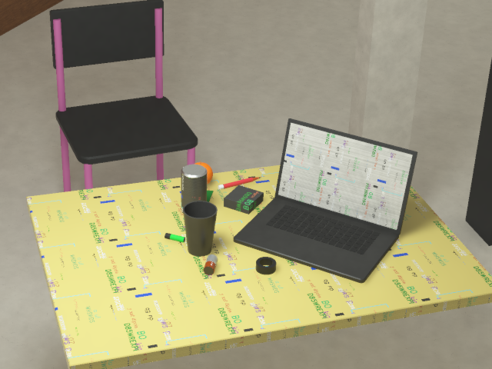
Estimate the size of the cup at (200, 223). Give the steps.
Real size ≈ 13.3 cm
Endpoints: (200, 201), (200, 256)
Size in the image = 256 - 201 = 55 px
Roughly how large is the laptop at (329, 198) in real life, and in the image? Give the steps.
Real size ≈ 34.8 cm
Endpoints: (277, 181), (402, 222)
Size in the image = √((402 - 277)² + (222 - 181)²) = 132 px
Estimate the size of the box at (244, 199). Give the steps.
Real size ≈ 8.4 cm
Endpoints: (228, 194), (259, 204)
Size in the image = √((259 - 228)² + (204 - 194)²) = 33 px
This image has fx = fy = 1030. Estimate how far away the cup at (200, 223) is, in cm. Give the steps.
Distance from the camera = focal length × real size / size in the image = 1030 × 13.3 / 55 = 249.1 cm
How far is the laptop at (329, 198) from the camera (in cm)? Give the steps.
Distance from the camera = focal length × real size / size in the image = 1030 × 34.8 / 132 = 271.5 cm
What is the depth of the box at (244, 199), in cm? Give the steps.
Distance from the camera = focal length × real size / size in the image = 1030 × 8.4 / 33 = 262.2 cm
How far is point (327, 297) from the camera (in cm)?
235.4
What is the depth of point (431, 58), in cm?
562.3
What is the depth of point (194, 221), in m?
2.42
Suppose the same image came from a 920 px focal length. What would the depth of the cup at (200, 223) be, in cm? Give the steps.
Distance from the camera = focal length × real size / size in the image = 920 × 13.3 / 55 = 222.5 cm
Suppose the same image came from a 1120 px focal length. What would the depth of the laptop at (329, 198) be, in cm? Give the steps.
Distance from the camera = focal length × real size / size in the image = 1120 × 34.8 / 132 = 295.3 cm
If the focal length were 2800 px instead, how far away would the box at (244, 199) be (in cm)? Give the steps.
Distance from the camera = focal length × real size / size in the image = 2800 × 8.4 / 33 = 712.7 cm
